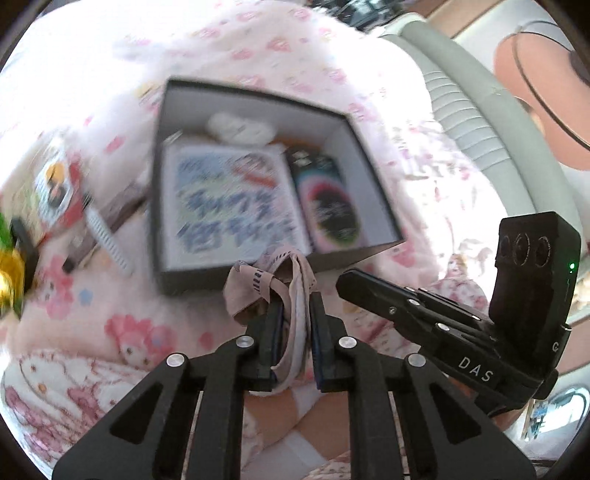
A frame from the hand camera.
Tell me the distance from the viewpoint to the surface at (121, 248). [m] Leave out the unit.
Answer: 0.203
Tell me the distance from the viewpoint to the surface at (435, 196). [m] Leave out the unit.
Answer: 0.478
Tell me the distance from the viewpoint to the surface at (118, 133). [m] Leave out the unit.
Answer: 0.228
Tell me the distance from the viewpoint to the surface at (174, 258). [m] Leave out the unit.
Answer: 0.207
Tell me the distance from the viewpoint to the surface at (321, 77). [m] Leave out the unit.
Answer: 0.567
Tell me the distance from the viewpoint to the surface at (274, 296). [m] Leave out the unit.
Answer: 0.111
